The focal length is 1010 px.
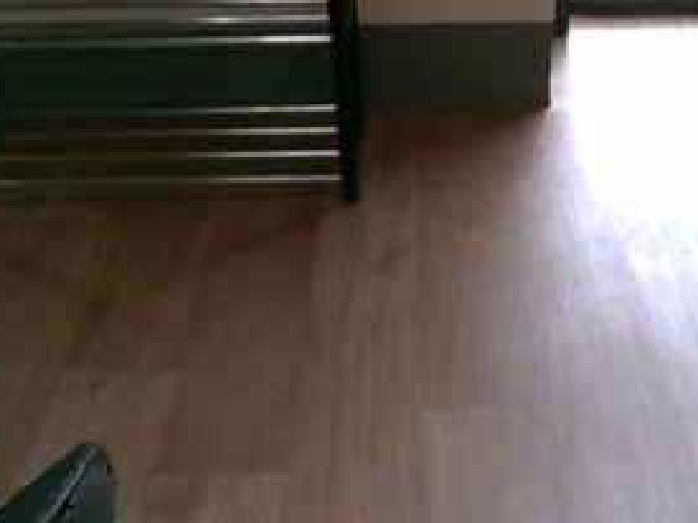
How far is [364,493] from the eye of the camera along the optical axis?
0.779 m

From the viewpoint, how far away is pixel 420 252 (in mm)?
1071

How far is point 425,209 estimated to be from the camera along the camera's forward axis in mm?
1145

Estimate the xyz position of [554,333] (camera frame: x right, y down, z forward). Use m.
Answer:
(0.194, 0.068, 0.936)

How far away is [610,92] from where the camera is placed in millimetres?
1400

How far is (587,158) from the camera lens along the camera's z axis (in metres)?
1.238

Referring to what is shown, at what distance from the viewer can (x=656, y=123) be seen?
4.314ft

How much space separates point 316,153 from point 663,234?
1.414 ft

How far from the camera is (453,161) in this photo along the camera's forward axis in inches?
49.07

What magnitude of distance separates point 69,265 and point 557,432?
0.542 m

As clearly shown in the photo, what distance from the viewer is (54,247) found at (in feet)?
3.641

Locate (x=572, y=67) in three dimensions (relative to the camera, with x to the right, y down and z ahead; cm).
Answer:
(33.5, -29.1, 148.6)

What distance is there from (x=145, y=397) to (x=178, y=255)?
0.764 feet

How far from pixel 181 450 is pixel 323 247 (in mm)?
322

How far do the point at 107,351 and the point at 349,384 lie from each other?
22.8cm

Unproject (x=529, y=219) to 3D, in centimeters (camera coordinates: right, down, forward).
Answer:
(20.2, -4.7, 111.8)

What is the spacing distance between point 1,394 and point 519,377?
0.449 metres

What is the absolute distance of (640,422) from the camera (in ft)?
2.718
